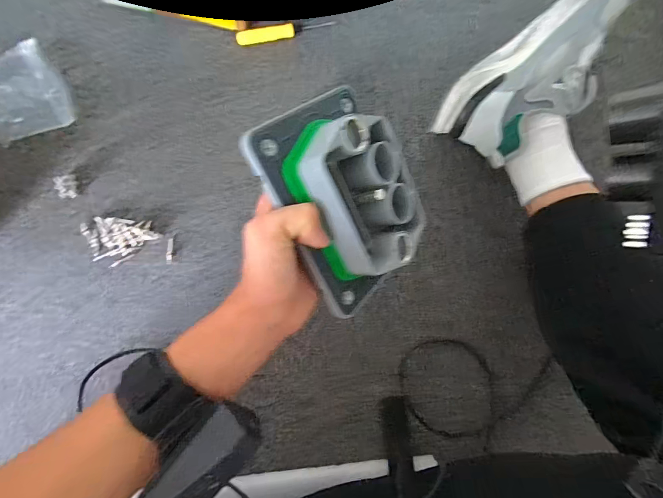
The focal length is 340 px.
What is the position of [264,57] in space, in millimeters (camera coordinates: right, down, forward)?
(-89, -253, 449)

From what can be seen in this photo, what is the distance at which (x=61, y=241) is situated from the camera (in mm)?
408

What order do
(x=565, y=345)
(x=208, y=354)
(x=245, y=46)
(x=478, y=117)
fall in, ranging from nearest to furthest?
(x=208, y=354) → (x=565, y=345) → (x=478, y=117) → (x=245, y=46)

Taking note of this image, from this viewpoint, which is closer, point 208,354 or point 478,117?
point 208,354

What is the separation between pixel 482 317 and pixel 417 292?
0.308 feet

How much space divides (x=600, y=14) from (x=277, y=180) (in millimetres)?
444

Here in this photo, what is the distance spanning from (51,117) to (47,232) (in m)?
0.136

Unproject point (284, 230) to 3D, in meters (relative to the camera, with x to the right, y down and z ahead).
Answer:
(-0.029, -0.012, 0.214)

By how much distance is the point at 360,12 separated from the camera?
18.35 inches

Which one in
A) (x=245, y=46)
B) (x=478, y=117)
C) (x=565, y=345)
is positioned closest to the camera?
(x=565, y=345)

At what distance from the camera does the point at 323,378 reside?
0.433 metres

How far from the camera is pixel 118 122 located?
1.388ft

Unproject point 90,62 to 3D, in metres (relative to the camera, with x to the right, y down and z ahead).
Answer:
(-0.300, -0.232, 0.422)

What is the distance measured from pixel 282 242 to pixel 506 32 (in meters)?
0.484

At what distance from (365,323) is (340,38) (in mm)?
385

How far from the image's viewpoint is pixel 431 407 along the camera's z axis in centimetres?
44.0

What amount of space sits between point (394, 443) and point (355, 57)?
505mm

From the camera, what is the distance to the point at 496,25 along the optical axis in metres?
0.482

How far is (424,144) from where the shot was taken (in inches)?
18.40

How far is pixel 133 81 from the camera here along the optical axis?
0.428 meters

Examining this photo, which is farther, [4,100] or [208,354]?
[4,100]

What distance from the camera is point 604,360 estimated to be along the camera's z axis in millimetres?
316

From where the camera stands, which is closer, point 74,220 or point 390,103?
point 74,220
